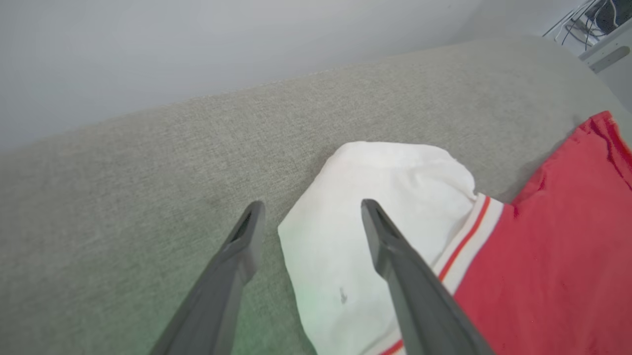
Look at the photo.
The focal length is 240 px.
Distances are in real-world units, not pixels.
point-to-point distance point <516, 282>–point <171, 274> ... 25.3 centimeters.
range to point <574, 338> ... 17.4 centimeters.
point <171, 274> camera depth ... 14.5 centimeters.
nearest to cam (point <563, 288>|point <282, 303>) ... Point <282, 303>.
